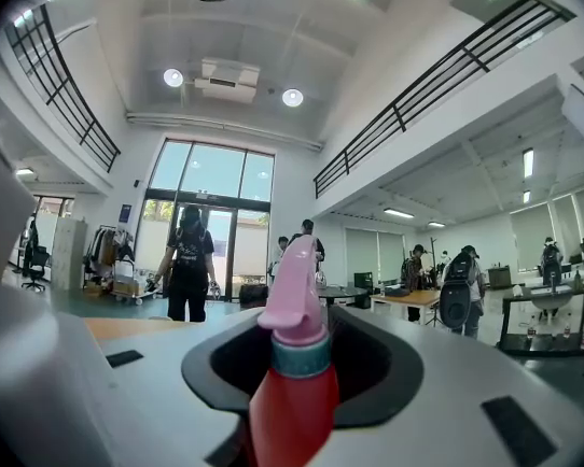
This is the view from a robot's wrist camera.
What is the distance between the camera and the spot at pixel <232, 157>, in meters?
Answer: 4.4
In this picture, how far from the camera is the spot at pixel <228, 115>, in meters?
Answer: 4.0
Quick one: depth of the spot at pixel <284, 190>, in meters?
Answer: 4.4
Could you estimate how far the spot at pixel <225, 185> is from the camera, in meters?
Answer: 4.2
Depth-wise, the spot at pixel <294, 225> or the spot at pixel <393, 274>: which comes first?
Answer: spot at pixel <294, 225>
